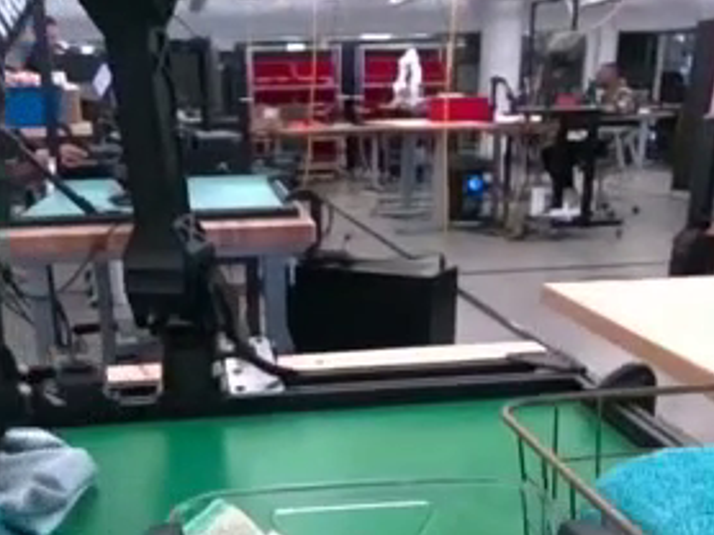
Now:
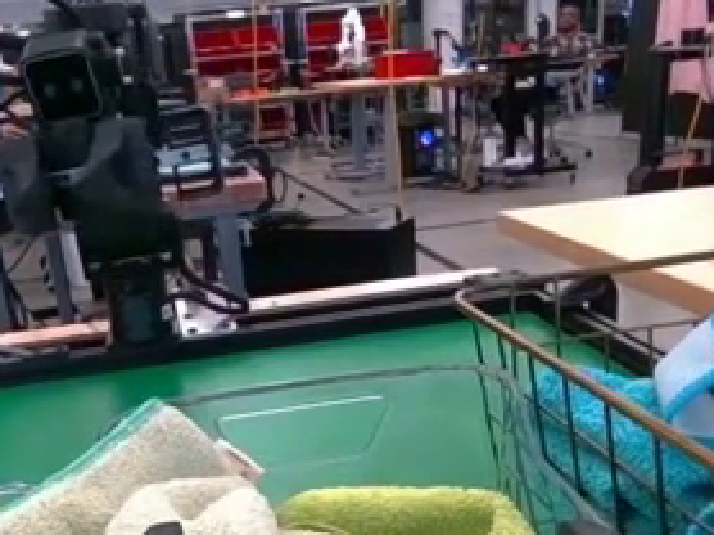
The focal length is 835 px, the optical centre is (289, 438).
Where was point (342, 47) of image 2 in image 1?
[398, 87]
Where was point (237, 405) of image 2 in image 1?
[291, 499]
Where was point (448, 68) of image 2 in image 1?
[501, 115]
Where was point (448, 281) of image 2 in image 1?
[491, 356]
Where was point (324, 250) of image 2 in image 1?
[367, 293]
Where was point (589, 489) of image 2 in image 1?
out of view
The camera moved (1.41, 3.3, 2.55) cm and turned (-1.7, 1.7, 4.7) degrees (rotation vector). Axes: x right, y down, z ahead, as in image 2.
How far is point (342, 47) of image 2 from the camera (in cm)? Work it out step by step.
In image 1: (398, 87)
Lens distortion: small
Corrected for the turn = (398, 87) rotated by (1.7, -1.7, -4.7) degrees = (344, 52)
Parallax in y = 52 - 47 = 5 px, too small to triangulate
Depth ≈ 484.2 cm
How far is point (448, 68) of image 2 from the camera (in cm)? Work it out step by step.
In image 1: (501, 115)
Lens distortion: small
Corrected for the turn = (501, 115) rotated by (1.7, -1.7, -4.7) degrees = (449, 73)
Parallax in y = 73 - 68 = 5 px, too small to triangulate
Depth ≈ 495.5 cm
